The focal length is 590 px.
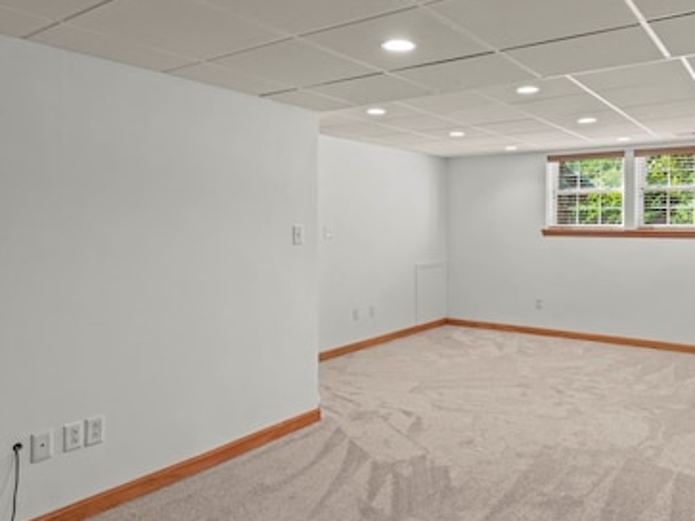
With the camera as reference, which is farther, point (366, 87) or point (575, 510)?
point (366, 87)

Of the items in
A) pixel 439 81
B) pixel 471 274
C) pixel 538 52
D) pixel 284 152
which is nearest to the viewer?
pixel 538 52

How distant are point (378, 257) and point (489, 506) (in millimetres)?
3909

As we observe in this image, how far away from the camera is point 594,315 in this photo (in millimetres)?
6545

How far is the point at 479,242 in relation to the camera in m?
7.44

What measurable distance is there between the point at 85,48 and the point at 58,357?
4.70 feet

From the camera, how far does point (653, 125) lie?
15.5ft

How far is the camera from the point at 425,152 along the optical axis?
697cm

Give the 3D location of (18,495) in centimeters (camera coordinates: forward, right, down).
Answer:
(289, -142, 102)

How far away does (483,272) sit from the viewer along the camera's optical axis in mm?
7436

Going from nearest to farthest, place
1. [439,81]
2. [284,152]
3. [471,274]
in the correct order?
[439,81] → [284,152] → [471,274]

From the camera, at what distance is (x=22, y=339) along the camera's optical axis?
9.43 ft

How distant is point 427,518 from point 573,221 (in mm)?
4818

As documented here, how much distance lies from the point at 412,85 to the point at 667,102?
185 centimetres

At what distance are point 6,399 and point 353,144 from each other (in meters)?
4.10

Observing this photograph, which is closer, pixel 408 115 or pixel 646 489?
pixel 646 489

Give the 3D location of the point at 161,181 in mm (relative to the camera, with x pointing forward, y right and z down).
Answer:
(3327, -972, -433)

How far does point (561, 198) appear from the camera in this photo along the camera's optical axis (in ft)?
22.4

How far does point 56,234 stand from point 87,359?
620 millimetres

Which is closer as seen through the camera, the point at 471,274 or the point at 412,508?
the point at 412,508

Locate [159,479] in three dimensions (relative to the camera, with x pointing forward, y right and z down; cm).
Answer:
(338, -96, 115)

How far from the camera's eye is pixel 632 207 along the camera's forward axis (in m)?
6.23

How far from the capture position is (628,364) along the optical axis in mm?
5463
